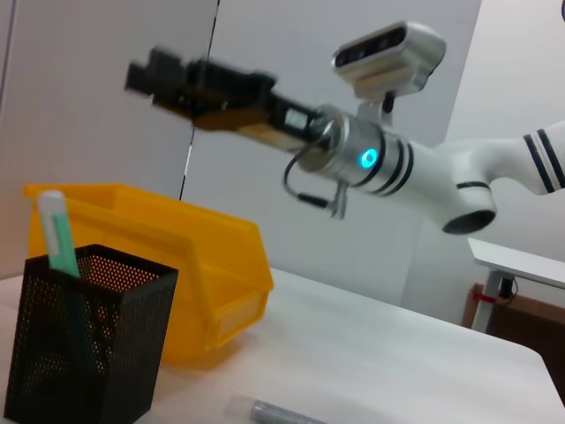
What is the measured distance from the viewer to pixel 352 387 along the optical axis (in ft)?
1.701

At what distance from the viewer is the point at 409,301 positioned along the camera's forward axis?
104.38 inches

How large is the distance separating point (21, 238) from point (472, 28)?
0.654 metres

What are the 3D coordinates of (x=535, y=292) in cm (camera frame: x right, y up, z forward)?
(123.7, -37.6, 259.8)

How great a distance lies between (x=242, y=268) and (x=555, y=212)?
220.2cm

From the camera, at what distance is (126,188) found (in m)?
0.616

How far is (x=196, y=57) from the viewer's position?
851 mm

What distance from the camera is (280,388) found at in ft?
1.593

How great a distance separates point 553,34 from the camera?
2.330 meters

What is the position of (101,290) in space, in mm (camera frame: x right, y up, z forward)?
(-105, -46, 326)

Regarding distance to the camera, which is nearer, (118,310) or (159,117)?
(118,310)

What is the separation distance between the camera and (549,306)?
95.75 inches

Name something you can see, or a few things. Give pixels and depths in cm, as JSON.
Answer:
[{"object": "art knife", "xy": [56, 231], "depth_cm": 33.4}, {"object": "trash can", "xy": [190, 266], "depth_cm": 44.7}, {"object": "pen holder", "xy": [84, 339], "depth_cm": 33.5}]

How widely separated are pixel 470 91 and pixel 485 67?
119 mm

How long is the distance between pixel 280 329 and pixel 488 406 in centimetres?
23.0

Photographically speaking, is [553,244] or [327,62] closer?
[327,62]

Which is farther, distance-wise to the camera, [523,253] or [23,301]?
[523,253]

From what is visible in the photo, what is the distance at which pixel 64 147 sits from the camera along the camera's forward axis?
643 millimetres
